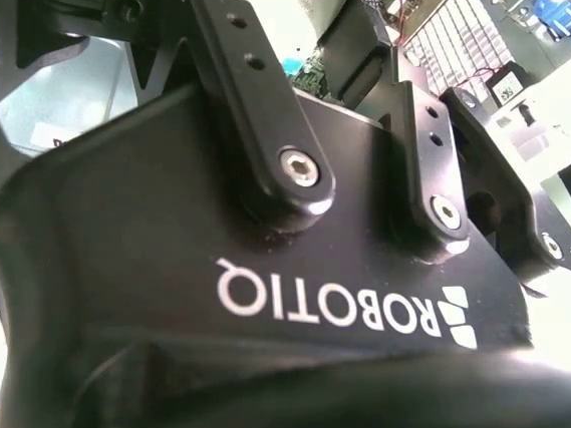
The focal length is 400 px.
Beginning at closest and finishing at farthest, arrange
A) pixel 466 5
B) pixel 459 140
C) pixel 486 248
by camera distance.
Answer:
pixel 486 248 → pixel 459 140 → pixel 466 5

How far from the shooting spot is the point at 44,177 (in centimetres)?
6.0

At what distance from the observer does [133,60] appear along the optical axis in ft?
0.41

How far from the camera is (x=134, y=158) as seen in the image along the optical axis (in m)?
0.07

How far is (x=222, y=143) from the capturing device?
0.08 metres

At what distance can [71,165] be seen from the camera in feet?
0.21

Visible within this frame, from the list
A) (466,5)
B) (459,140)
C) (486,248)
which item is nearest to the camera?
(486,248)

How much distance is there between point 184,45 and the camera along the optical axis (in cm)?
9.6

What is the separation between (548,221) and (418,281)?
0.186 feet

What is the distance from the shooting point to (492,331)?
0.279 ft

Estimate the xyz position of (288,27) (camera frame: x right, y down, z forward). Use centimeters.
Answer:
(0.1, -7.1, 15.1)

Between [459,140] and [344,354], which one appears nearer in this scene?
[344,354]

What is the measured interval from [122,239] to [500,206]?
0.357 feet

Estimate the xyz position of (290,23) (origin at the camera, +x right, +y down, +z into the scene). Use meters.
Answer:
(0.002, -0.073, 0.150)

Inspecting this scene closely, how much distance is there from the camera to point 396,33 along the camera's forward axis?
0.906 feet

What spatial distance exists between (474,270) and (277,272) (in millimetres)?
52

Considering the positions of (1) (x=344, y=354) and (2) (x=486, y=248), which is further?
(2) (x=486, y=248)

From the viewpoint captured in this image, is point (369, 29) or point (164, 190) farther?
point (369, 29)

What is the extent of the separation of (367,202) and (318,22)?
0.326ft

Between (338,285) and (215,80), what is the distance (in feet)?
0.16

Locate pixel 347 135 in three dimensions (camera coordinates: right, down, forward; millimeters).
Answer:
(15, -19, 98)

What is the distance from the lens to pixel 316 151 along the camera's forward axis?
79mm

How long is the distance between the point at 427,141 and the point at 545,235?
4.2cm
